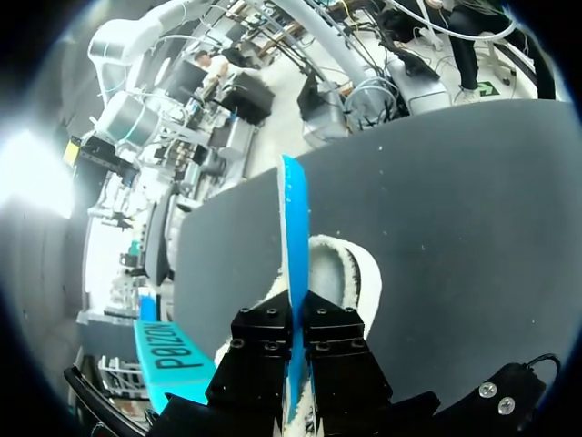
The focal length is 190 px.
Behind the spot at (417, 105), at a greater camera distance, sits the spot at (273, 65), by 191.9 cm.
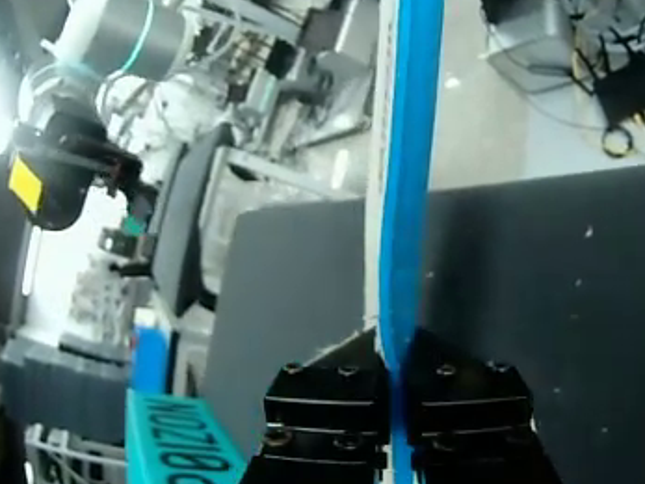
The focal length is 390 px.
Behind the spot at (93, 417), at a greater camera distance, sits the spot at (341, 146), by 59.2 cm.
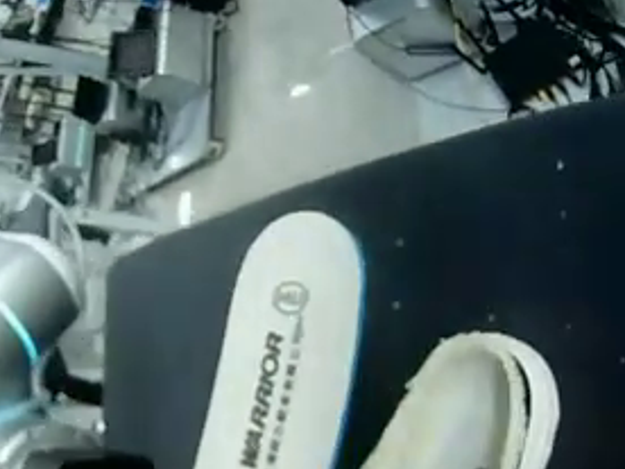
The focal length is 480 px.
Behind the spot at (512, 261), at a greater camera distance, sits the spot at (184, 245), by 28.8 cm.
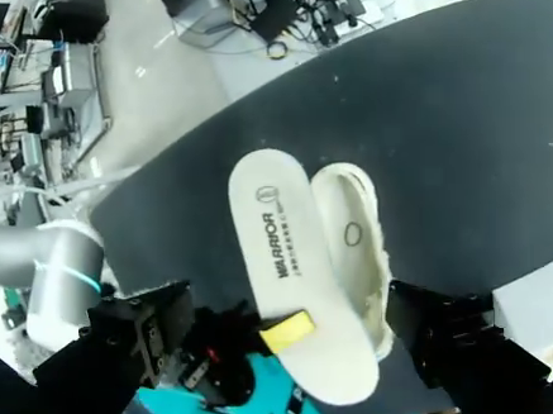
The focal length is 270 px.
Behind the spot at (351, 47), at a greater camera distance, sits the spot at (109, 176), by 101.3 cm.
